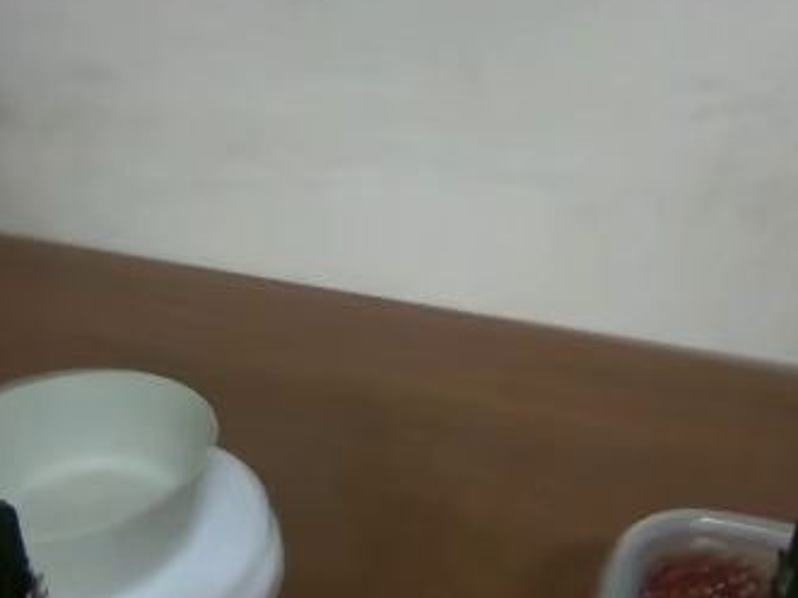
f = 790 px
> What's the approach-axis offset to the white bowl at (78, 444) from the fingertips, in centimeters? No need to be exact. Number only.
23
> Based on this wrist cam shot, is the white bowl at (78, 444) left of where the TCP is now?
Yes.
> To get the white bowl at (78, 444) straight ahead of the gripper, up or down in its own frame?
down
